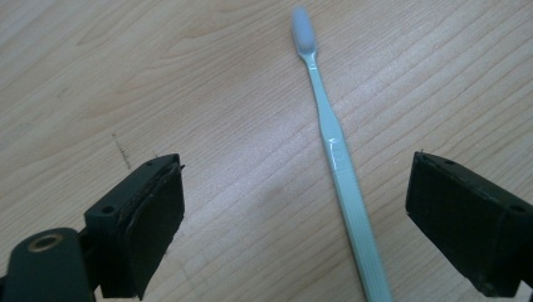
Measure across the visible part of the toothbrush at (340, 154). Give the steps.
Physical size ~ 1.2 cm
Opposite edges: (329, 158), (348, 152)
Size in pixels = sqrt((348 - 329)**2 + (158 - 152)**2) = 20 px
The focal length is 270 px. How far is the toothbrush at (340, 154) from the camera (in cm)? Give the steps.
Distance = focal length * physical size / size in pixels = 270 * 1.2 / 20 = 16.2 cm
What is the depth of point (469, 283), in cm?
14.1
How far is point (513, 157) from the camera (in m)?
0.15
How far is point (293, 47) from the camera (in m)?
0.18
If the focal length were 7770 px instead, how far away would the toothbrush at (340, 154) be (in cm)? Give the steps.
Distance = focal length * physical size / size in pixels = 7770 * 1.2 / 20 = 466.2 cm
